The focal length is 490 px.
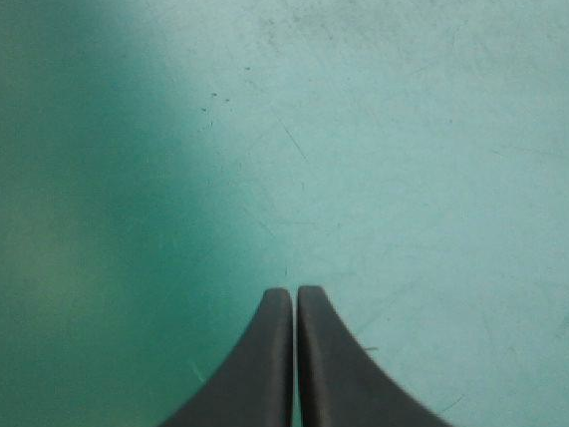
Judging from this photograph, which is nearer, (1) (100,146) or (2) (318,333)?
(2) (318,333)

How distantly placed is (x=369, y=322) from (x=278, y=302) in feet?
0.528

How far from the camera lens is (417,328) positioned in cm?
25.2

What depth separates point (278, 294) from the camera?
11.2cm

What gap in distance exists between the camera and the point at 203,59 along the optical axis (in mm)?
342

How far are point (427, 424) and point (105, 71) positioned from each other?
0.344m

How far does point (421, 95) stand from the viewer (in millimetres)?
307

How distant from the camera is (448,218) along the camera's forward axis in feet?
0.894

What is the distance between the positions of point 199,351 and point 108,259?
7.9 centimetres

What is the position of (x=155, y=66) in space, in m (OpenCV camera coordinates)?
(-0.090, -0.104, 0.345)

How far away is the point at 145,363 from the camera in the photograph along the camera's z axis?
26.3 centimetres

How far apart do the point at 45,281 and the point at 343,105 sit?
207 mm

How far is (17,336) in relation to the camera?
277 millimetres

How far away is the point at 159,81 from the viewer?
339 mm

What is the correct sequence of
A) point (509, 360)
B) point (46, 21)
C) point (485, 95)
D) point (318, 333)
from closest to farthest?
point (318, 333) → point (509, 360) → point (485, 95) → point (46, 21)

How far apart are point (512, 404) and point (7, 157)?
328mm

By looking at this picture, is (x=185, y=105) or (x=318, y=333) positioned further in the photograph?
(x=185, y=105)

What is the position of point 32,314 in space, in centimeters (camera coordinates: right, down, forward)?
(-14.1, 5.6, 28.2)

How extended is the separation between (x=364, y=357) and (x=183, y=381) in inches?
7.60

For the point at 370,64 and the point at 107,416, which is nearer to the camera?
the point at 107,416

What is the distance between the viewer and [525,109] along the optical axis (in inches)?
11.55

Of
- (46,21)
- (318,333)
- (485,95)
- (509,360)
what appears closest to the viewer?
(318,333)

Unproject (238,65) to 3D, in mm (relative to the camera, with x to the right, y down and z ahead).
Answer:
(-32, -102, 336)
